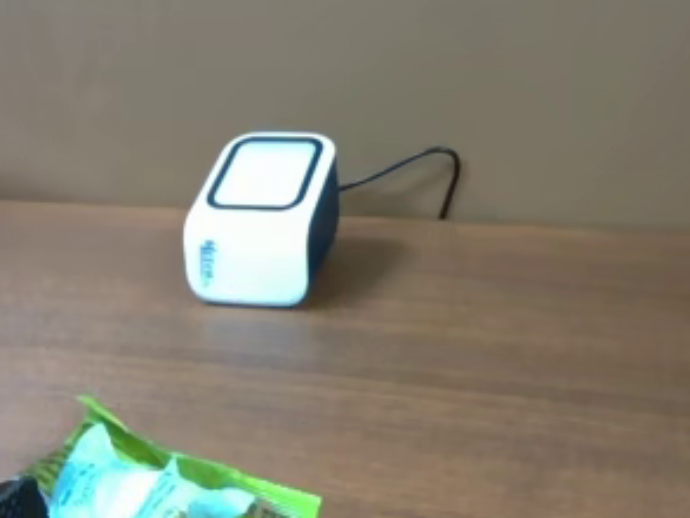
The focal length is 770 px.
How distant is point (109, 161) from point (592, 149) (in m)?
0.43

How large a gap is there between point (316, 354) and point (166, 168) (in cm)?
30.8

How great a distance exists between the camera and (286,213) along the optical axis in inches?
20.34

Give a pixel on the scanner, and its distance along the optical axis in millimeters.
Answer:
[264,222], 515 millimeters

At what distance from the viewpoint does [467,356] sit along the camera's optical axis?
456 mm

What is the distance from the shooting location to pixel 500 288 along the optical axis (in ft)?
1.73

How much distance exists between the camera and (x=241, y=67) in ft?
2.10

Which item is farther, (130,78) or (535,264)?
(130,78)

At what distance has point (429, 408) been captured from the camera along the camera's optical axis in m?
0.41

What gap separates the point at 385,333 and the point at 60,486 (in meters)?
0.22

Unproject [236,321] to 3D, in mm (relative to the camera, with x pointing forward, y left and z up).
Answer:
(520, 71, -41)

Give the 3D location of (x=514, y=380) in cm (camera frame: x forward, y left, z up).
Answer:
(42.9, -9.7, -6.9)

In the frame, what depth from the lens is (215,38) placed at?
2.083 feet

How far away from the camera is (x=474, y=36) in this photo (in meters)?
0.57

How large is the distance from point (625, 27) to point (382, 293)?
26.0cm

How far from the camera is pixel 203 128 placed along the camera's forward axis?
2.223 ft

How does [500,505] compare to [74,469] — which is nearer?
[74,469]

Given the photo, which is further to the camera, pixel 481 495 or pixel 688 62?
pixel 688 62
